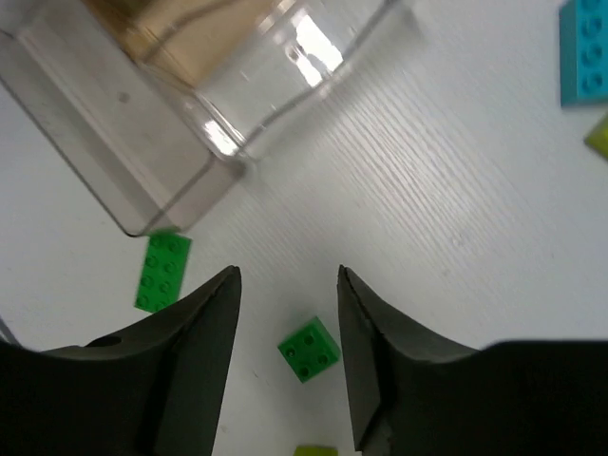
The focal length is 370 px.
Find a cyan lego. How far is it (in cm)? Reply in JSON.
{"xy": [583, 18], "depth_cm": 21.7}
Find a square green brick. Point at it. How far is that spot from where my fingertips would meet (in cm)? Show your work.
Where the fingertips would meet: pixel (288, 275), depth: about 14.9 cm
Square green brick: pixel (309, 351), depth: about 25.5 cm
Forward = object depth - fingertip depth = 25.5 - 14.9 = 10.6 cm
Right of the fingertips: about 1.0 cm
Down from the fingertips: about 6.4 cm
Distance = sqrt(forward^2 + right^2 + down^2) = sqrt(10.6^2 + 1.0^2 + 6.4^2) = 12.4 cm
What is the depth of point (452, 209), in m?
0.25
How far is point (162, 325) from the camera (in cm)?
8.6
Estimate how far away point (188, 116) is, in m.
0.28
